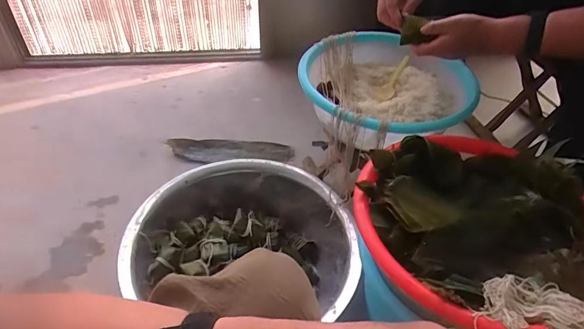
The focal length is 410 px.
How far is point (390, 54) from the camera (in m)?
0.889
